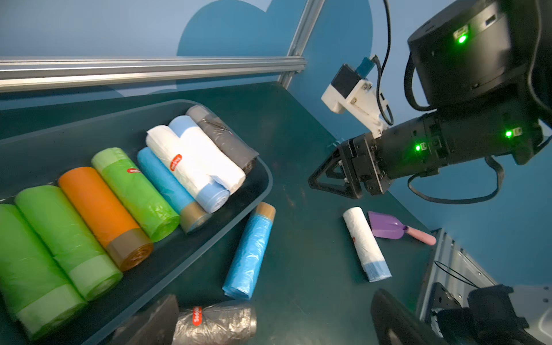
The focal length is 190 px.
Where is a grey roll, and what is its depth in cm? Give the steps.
Position in the image: (233, 146)
Endpoints: (215, 144), (230, 129)
Apparent size = √((230 - 215)² + (144 - 129)²) = 21 px
True size ≈ 3.8 cm
Distance = focal length × true size / apparent size = 190 × 3.8 / 21 = 34.4 cm
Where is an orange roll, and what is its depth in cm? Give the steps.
Position in the image: (125, 241)
Endpoints: (69, 170), (141, 261)
Apparent size = √((141 - 69)² + (261 - 170)²) = 116 px
True size ≈ 14.8 cm
Distance = focal length × true size / apparent size = 190 × 14.8 / 116 = 24.2 cm
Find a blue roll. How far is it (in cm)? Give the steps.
Position in the image: (194, 216)
Endpoints: (137, 157), (200, 226)
Apparent size = √((200 - 137)² + (226 - 157)²) = 93 px
True size ≈ 14.5 cm
Distance = focal length × true size / apparent size = 190 × 14.5 / 93 = 29.6 cm
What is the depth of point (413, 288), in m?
0.43
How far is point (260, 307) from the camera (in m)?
0.29
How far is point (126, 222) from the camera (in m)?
0.25
